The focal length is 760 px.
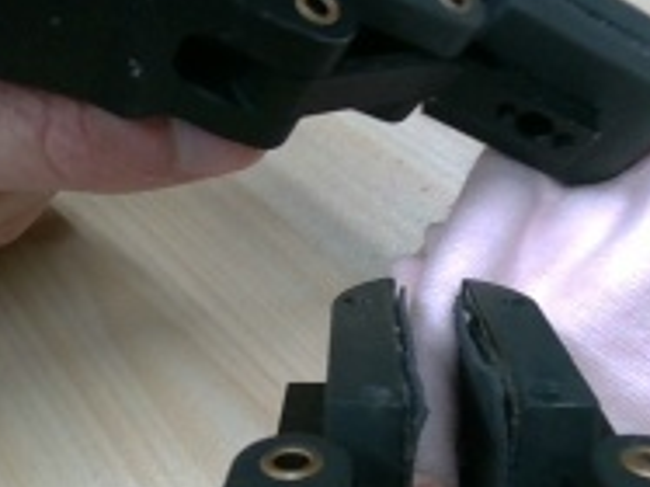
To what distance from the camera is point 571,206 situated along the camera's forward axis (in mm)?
101

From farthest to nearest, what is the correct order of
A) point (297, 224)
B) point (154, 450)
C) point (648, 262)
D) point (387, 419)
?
point (297, 224) > point (154, 450) > point (648, 262) > point (387, 419)

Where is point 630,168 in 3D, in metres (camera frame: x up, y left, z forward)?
(0.011, -0.046, 0.113)

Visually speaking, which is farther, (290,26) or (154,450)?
(154,450)

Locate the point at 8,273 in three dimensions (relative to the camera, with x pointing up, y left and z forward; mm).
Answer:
(-7, 75, 184)

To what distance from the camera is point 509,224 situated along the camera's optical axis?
9.8 cm

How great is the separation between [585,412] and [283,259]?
0.102m

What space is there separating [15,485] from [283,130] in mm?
102

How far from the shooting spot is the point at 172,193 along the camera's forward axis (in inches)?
7.24

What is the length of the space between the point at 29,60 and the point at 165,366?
8.3 centimetres

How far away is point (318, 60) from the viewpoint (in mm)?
84

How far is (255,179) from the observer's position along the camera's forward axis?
17.9 cm

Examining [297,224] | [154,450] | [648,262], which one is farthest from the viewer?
[297,224]

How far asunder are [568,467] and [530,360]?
0.038 feet

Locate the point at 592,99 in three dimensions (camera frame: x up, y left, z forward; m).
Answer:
(0.021, -0.038, 0.108)

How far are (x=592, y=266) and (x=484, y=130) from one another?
23 millimetres

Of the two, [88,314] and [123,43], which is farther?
[88,314]

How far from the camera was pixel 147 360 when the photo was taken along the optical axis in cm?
15.9

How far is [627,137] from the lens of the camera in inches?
4.37

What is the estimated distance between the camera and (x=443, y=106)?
0.110m

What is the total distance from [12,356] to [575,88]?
0.131 metres

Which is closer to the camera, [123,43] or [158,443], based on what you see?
[123,43]

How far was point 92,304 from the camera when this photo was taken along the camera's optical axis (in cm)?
17.2
